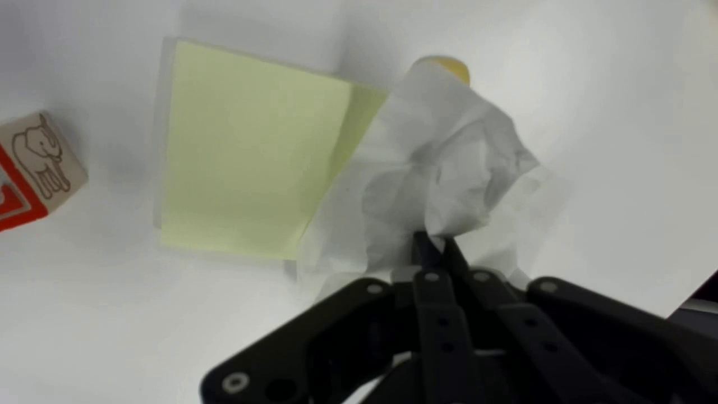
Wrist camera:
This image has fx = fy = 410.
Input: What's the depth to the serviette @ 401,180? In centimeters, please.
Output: About 15.2 cm from the camera.
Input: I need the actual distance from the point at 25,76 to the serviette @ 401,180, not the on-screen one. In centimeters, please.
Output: Approximately 13.3 cm.
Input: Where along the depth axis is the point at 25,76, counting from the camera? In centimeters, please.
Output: Around 13.9 cm.
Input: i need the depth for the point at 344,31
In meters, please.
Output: The point at 344,31 sits about 0.151 m away.
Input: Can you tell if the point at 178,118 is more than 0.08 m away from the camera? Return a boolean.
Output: true
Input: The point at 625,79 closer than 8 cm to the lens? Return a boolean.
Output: false
